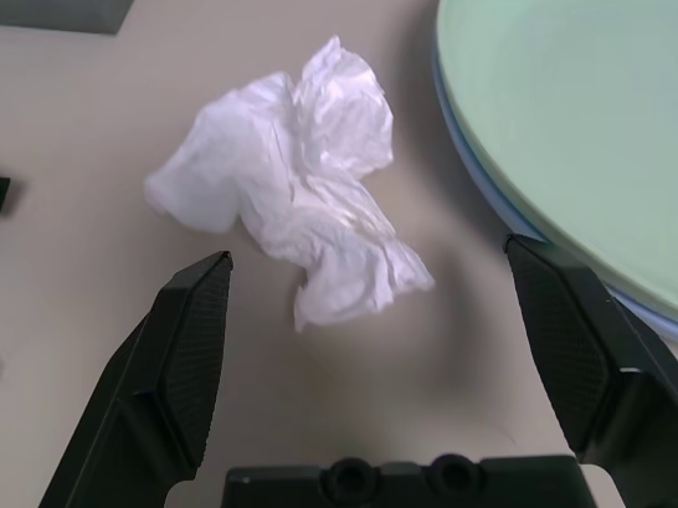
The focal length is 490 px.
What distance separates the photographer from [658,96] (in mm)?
179

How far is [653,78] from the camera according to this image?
0.597 ft

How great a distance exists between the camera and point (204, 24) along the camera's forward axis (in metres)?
0.200

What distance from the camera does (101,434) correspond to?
0.071 metres

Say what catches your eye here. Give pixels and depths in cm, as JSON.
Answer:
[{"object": "light-blue plate", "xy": [672, 326], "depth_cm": 13.0}, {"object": "crumpled white tissue", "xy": [294, 183], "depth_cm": 14.8}]

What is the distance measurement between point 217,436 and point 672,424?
3.99 inches

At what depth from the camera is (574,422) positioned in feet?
0.306

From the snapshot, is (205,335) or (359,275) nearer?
(205,335)

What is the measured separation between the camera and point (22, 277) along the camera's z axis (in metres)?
0.149

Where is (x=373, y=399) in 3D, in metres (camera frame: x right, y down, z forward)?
(0.009, 0.039, 0.134)

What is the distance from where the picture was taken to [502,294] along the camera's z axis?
147 millimetres

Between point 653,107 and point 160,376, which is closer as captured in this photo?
point 160,376

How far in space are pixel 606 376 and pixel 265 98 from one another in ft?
0.368

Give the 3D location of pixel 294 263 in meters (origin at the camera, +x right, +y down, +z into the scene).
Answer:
(-0.014, 0.003, 0.151)

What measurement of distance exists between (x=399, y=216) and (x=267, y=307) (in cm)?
5.1

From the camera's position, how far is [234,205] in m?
0.153

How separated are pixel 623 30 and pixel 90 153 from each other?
20.9 cm

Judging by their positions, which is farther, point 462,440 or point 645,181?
point 645,181
